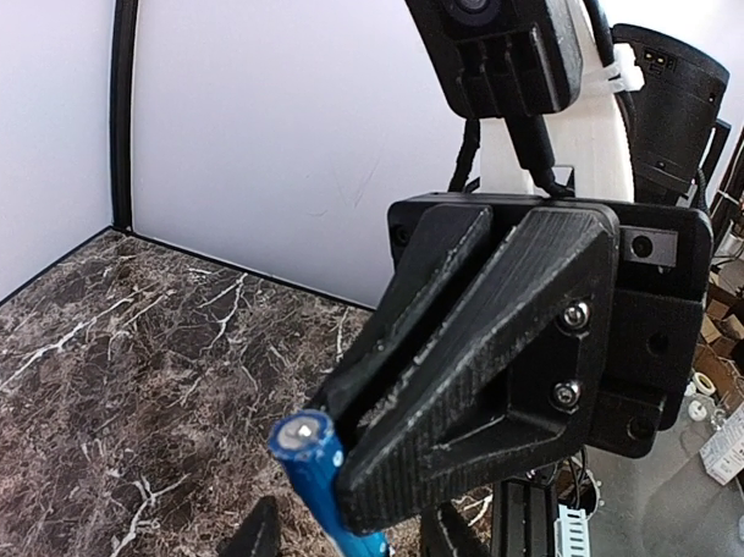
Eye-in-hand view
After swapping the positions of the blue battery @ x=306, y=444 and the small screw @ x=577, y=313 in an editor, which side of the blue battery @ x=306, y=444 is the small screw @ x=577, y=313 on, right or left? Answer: Left
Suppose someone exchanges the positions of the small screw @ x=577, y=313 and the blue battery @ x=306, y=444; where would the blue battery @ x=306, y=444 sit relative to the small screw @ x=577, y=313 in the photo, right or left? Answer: Right
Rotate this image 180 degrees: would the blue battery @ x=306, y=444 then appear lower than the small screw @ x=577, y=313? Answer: No
